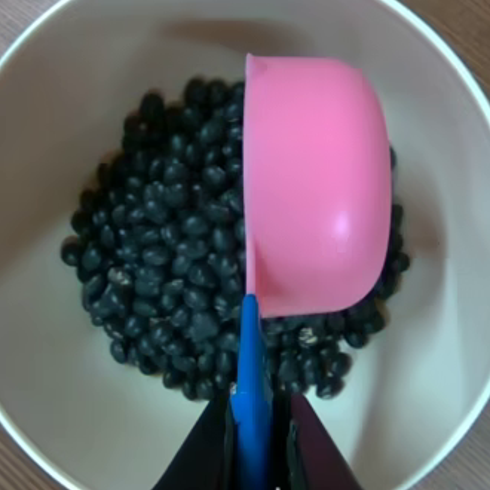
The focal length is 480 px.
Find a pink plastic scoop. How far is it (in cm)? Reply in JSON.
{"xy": [315, 196], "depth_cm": 10.4}
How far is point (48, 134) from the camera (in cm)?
16.5
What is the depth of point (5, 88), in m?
0.14
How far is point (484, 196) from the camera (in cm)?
13.5
